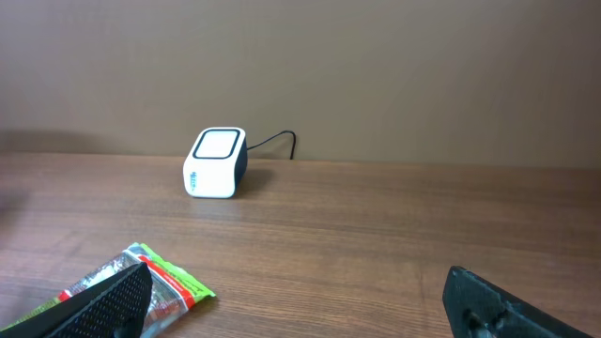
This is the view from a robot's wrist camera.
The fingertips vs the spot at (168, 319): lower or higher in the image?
higher
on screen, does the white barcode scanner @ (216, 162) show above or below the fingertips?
above
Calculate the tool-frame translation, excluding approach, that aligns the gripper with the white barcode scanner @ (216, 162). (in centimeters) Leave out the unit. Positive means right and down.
[-13.5, 12.8]
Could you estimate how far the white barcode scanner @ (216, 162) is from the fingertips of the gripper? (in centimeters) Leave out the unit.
42.6
